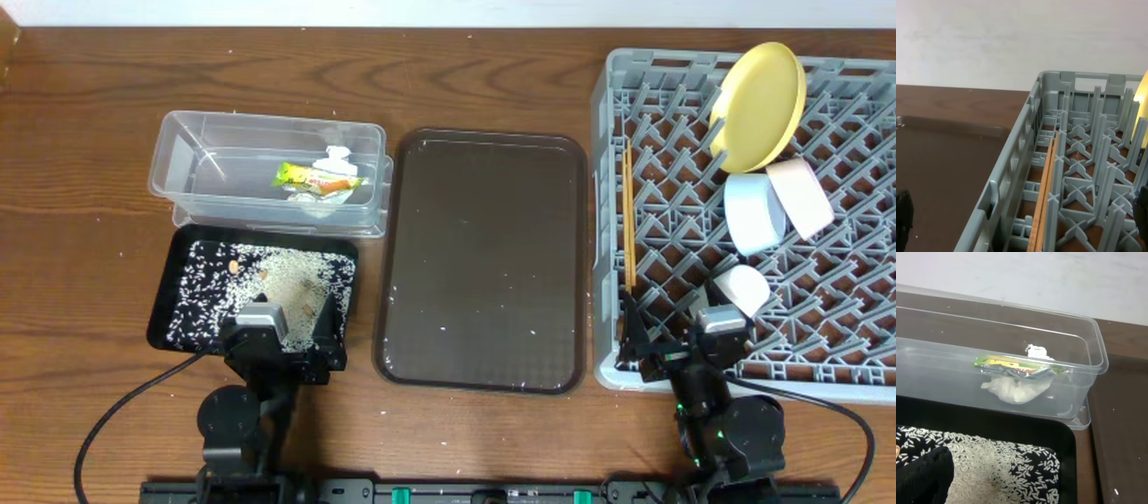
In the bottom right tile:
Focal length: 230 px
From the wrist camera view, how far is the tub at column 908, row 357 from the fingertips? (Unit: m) From the fingertips, the distance to the tub at column 908, row 357 comes to 0.222m.
